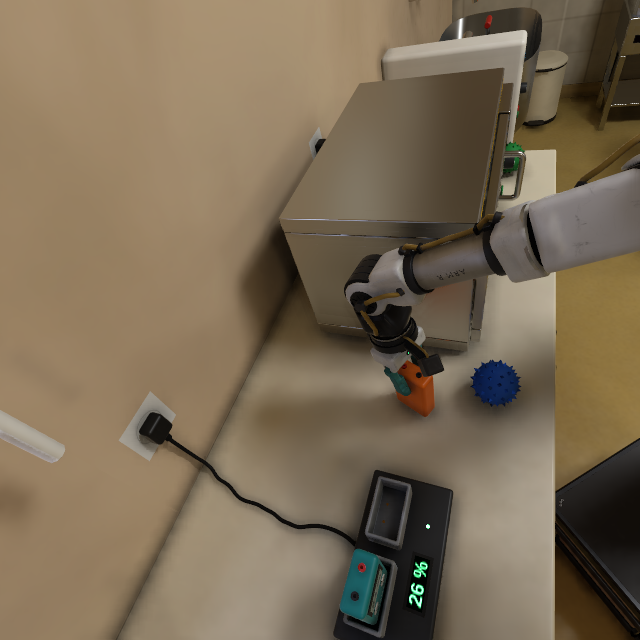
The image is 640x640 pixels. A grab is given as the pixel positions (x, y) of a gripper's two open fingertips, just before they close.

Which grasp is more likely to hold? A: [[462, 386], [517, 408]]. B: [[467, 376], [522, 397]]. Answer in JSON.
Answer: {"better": "B", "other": "slips"}

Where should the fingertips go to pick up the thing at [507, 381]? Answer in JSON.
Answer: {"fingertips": [[466, 376], [526, 389]]}

